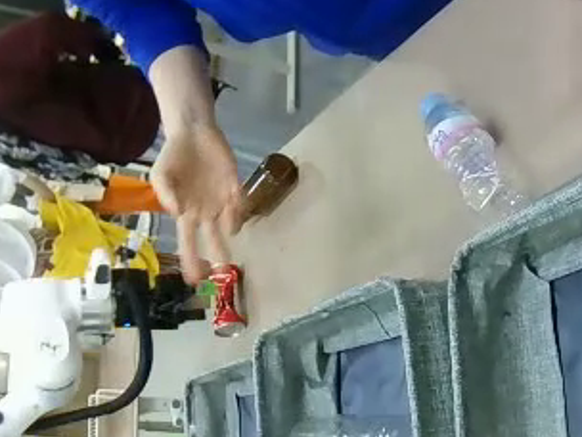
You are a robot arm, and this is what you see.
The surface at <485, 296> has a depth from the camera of 542 mm.
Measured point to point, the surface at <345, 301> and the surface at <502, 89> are 257 mm apart.
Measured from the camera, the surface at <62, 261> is 2530 mm away.
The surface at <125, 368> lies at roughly 2434 mm from the camera.
